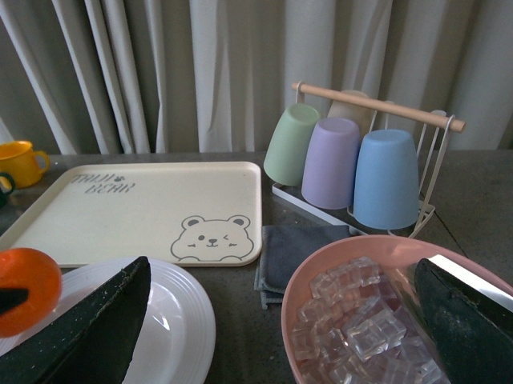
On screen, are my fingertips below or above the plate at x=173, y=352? above
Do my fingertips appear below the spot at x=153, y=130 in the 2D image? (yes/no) yes
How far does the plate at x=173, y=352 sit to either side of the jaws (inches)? 3.5 left
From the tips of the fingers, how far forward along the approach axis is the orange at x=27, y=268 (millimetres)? 130
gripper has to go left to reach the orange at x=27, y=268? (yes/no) yes
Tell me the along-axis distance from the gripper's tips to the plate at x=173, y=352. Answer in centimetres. 11.4
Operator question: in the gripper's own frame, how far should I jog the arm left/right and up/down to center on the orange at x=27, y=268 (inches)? 8.2 left, 4.9 down
